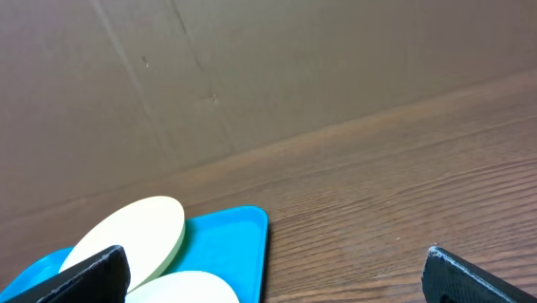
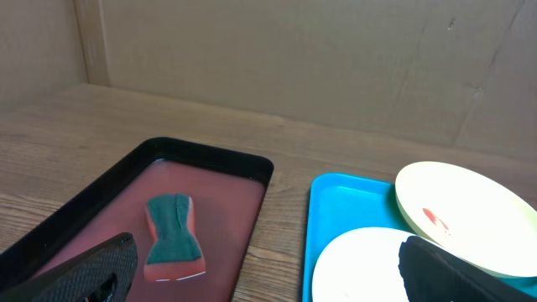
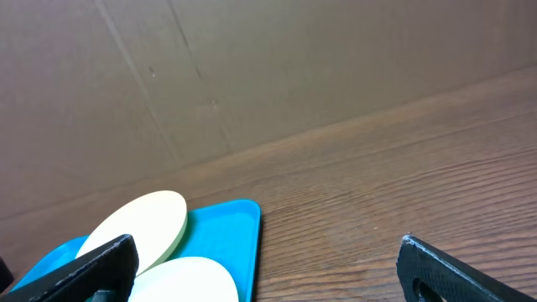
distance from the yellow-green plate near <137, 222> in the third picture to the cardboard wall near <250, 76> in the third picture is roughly 356 mm
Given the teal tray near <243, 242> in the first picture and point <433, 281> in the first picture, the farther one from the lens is the teal tray near <243, 242> in the first picture.
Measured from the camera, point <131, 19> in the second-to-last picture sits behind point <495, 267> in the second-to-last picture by 290 mm.
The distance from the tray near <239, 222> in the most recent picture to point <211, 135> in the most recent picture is 288 mm.
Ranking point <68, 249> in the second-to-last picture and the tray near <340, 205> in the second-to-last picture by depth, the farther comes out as the tray near <340, 205> in the second-to-last picture.
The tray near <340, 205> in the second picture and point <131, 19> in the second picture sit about 576 mm from each other.
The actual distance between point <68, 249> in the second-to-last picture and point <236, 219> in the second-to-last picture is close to 169 mm.
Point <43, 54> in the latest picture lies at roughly 582 mm from the camera.
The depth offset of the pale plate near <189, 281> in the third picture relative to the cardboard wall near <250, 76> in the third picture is -243 mm.
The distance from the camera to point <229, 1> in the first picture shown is 525 mm.
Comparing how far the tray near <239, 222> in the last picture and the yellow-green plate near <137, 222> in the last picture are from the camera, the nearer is the tray.
